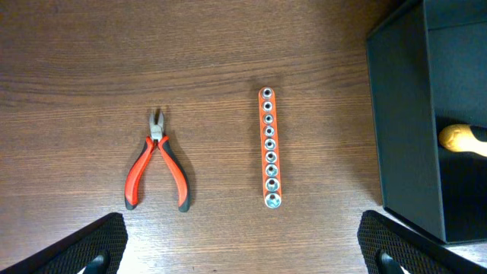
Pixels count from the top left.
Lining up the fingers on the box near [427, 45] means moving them 0.130 m to the right and 0.055 m up.
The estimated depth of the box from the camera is 0.173 m.
